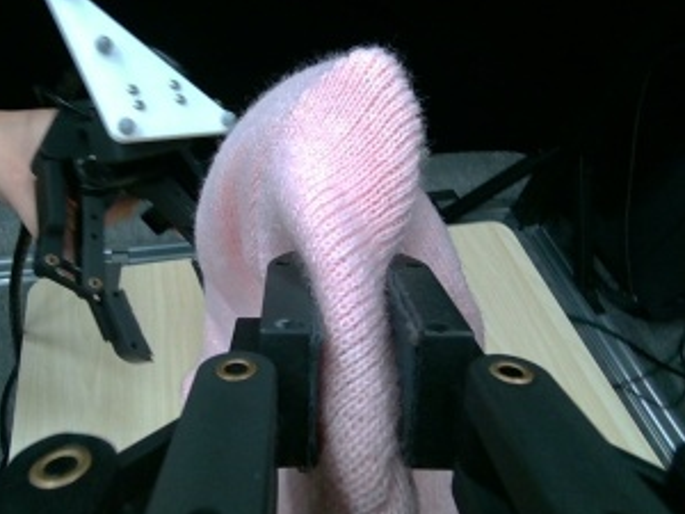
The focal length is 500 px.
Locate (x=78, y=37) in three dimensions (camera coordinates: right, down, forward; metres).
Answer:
(-0.112, -0.093, 0.199)

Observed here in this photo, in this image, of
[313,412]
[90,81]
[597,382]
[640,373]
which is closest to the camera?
[313,412]

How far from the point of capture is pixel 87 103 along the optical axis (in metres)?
0.22

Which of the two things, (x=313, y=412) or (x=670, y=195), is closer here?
(x=313, y=412)

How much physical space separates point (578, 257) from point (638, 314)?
0.23 meters

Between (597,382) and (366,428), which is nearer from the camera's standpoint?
(366,428)

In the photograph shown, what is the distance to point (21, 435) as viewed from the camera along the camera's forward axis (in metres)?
0.42

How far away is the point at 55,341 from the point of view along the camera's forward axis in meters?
0.47

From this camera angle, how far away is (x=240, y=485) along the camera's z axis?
49mm

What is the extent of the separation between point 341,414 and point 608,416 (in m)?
0.55

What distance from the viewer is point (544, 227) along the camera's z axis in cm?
174.8

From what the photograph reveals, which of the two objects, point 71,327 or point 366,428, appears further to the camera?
point 71,327

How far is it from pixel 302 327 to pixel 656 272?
1637 millimetres

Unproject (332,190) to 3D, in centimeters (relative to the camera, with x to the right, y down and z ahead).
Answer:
(-0.2, -1.2, 9.3)

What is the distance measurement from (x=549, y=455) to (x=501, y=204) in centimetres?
176.2

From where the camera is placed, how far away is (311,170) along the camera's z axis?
94 mm

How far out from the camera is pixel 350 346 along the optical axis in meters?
0.09

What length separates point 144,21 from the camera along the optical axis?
0.94 metres

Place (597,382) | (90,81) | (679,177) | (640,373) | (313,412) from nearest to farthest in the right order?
(313,412)
(90,81)
(597,382)
(679,177)
(640,373)

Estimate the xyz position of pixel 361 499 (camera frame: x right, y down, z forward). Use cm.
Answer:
(0.3, 3.9, 8.2)

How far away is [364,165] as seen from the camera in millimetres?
94

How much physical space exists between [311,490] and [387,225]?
0.160 ft

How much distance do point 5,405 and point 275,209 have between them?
122.5 cm
